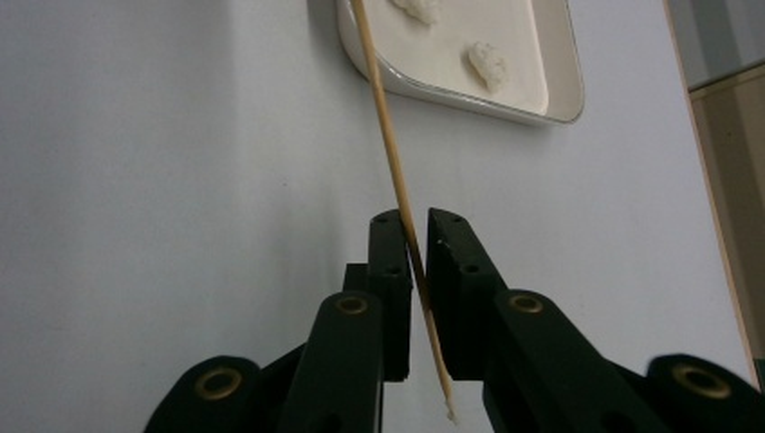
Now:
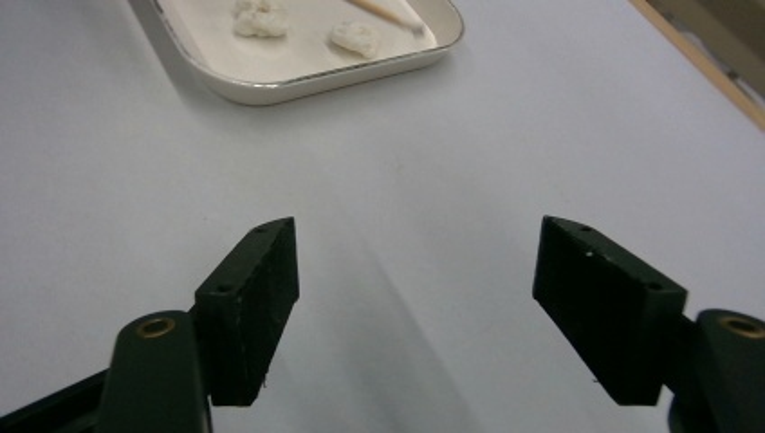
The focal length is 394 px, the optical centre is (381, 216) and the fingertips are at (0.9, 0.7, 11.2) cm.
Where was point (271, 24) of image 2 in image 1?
[428, 10]
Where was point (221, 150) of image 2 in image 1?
[325, 115]
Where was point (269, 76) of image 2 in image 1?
[402, 64]
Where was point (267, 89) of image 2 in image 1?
[397, 79]
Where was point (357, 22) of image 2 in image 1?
[499, 51]
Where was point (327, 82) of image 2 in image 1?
[450, 100]
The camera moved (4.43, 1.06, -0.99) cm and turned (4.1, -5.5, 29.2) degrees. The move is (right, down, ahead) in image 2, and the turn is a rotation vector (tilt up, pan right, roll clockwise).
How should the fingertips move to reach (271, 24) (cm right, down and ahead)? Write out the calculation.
In image 1: (428, 10)
Lens distortion: small
With the camera's turn undone = (428, 10) rotated by (-4.1, 5.5, -29.2) degrees = (366, 37)
Disparity in x = 366 - 271 = 95 px
Pixels from centre = 366 - 381 = -15 px
Depth = (focal length * move right - pixels from centre * move ahead) / disparity = (394 * 4.43 - (-15) * (-0.99)) / 95 = (1745.42 - 14.85) / 95 = 1730.57 / 95 = 18.2 cm
Right of the camera = (x - centre x) * depth / focal length = (271 - 381) * 18.2 / 394 = -5.1 cm
Down from the camera = (y - centre y) * depth / focal length = (24 - 216) * 18.2 / 394 = -8.9 cm
Offset = (right, down, depth) - fingertips = (-5.1, -8.9, 18.2) - (0.9, 0.7, 11.2) = (-6.0, -9.6, 7.0) cm
Is that point where the fingertips would close? no
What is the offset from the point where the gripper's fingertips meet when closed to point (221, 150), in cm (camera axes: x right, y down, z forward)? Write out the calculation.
In image 1: (325, 115)
Lens distortion: small
With the camera's turn undone = (325, 115) rotated by (-4.1, 5.5, -29.2) degrees = (328, 174)
Disparity in x = 328 - 221 = 107 px
Pixels from centre = 328 - 381 = -53 px
Depth = (focal length * move right - pixels from centre * move ahead) / disparity = (394 * 4.43 - (-53) * (-0.99)) / 107 = (1745.42 - 52.47) / 107 = 1692.95 / 107 = 15.8 cm
Right of the camera = (x - centre x) * depth / focal length = (221 - 381) * 15.8 / 394 = -6.4 cm
Down from the camera = (y - centre y) * depth / focal length = (150 - 216) * 15.8 / 394 = -2.6 cm
Offset = (right, down, depth) - fingertips = (-6.4, -2.6, 15.8) - (0.9, 0.7, 11.2) = (-7.3, -3.3, 4.6) cm
Is that point where the fingertips would close? no
